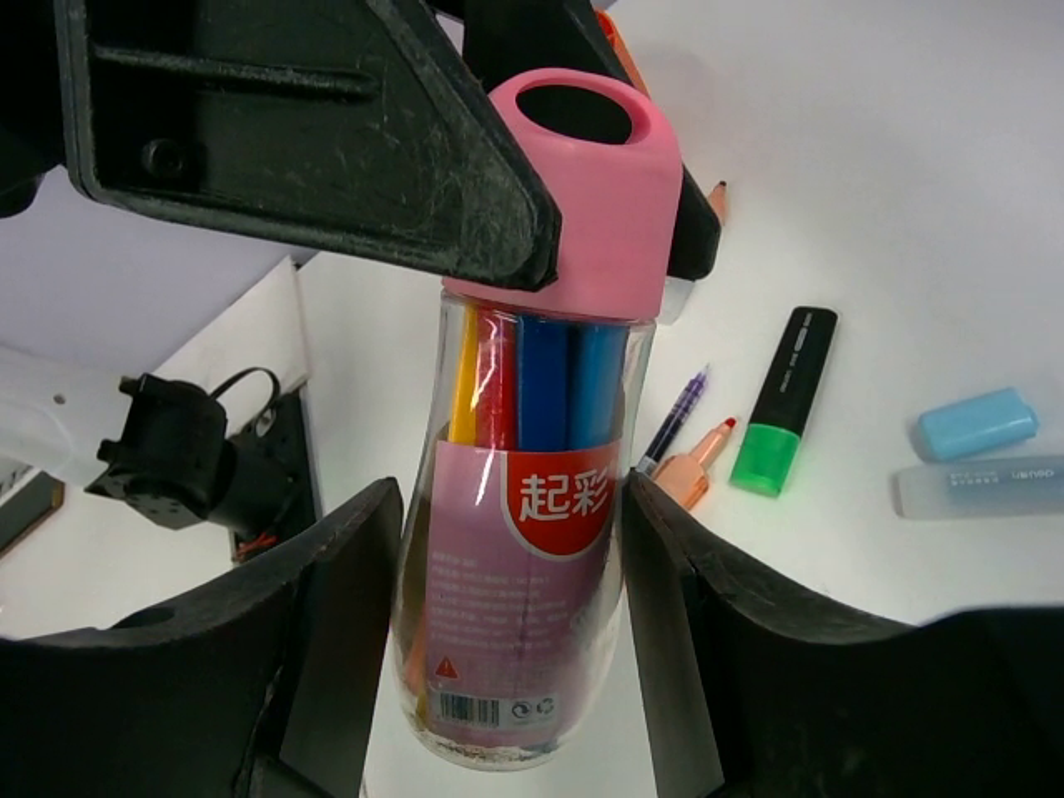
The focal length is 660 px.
1. Does the marker @ column 788, row 391 measure wider than 0.04 meters across? True or false?
false
2. Which of the two, the blue cap or the marker @ column 788, row 391, is further from the camera?
the marker
3. What width must the gripper clear to close on the blue cap?
about 0.022 meters
